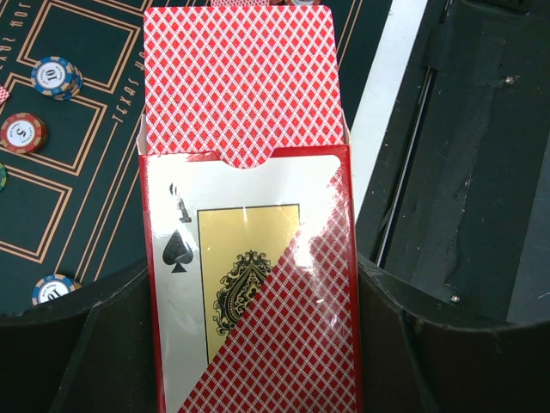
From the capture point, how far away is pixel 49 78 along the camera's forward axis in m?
0.329

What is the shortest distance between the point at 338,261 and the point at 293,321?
22 millimetres

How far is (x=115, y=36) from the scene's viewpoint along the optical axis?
35.5 centimetres

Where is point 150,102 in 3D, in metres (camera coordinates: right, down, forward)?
(-0.037, -0.033, 0.103)

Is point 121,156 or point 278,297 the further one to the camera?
point 121,156

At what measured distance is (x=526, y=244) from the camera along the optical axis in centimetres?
34.5

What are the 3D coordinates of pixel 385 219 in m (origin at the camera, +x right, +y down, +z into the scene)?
(0.115, 0.010, 0.346)

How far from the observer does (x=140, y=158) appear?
0.330ft

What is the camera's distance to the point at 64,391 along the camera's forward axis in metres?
0.064

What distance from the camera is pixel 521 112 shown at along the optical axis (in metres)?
0.360

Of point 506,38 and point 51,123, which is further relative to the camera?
point 506,38

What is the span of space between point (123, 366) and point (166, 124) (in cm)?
6.8

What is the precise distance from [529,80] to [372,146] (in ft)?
0.631

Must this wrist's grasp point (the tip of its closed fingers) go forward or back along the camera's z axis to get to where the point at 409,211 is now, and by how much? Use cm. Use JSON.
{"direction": "forward", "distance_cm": 19.6}

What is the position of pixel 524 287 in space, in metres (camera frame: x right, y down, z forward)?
(0.255, 0.079, 0.339)

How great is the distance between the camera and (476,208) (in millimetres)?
346

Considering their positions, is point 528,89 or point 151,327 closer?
point 151,327

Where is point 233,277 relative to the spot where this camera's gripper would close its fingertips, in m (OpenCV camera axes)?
(-0.007, 0.003, -0.050)

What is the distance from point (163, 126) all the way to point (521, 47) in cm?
43.4

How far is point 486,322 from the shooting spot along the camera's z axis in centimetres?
6.9

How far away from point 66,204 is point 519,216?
1.516 feet

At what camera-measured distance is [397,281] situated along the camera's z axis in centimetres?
9.9

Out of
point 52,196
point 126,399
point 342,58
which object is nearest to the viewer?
point 126,399

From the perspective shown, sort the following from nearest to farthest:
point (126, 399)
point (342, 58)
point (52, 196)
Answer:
1. point (126, 399)
2. point (52, 196)
3. point (342, 58)

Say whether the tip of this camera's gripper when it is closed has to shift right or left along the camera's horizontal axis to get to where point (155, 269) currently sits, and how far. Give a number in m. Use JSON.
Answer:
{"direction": "left", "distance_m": 0.030}

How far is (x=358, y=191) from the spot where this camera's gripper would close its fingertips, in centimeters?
22.0

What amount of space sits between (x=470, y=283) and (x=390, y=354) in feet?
1.033
